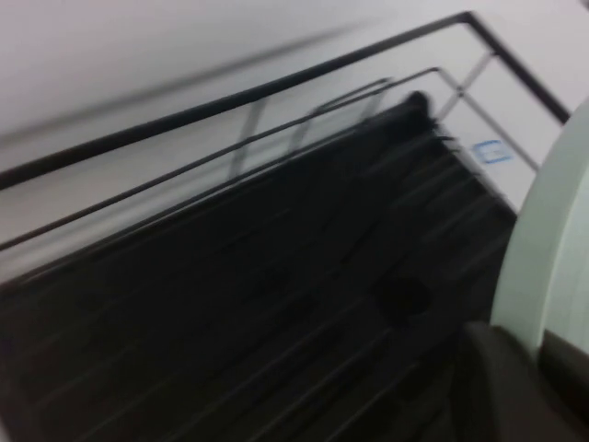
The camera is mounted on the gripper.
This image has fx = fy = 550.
Which of point (355, 205) and point (583, 394) is the camera farther from?
=> point (355, 205)
Less than 50 inches from the camera: is that where point (524, 141) is?
=> yes
What's the straight distance from point (159, 207) over to point (257, 46)? In inches, please.
=> 5.6 inches
